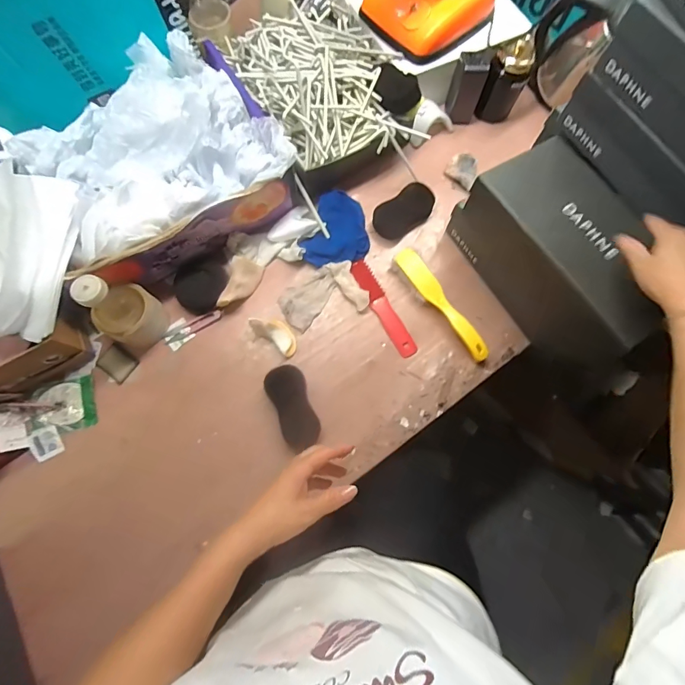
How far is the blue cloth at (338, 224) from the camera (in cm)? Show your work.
Edge pixels: (335, 190), (335, 263)
True size across the line of sight ≈ 13.6 cm
Size in pixels = 263 − 190 = 73 px
Focal length ≈ 410 px
Distance = focal length × true size / size in pixels = 410 × 13.6 / 73 = 76.4 cm
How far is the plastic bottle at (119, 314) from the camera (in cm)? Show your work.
Edge pixels: (72, 282), (164, 335)
True size across the line of sight ≈ 16.3 cm
Size in pixels = √((164 − 72)² + (335 − 282)²) = 106 px
Distance = focal length × true size / size in pixels = 410 × 16.3 / 106 = 63.0 cm
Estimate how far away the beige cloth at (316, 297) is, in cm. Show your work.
Edge pixels: (284, 320), (365, 290)
True size across the line of sight ≈ 15.3 cm
Size in pixels = √((365 − 284)² + (320 − 290)²) = 86 px
Distance = focal length × true size / size in pixels = 410 × 15.3 / 86 = 72.9 cm
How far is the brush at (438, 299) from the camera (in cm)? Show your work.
Edge pixels: (399, 251), (487, 358)
True size across the line of sight ≈ 23.9 cm
Size in pixels = √((487 − 399)² + (358 − 251)²) = 139 px
Distance = focal length × true size / size in pixels = 410 × 23.9 / 139 = 70.5 cm
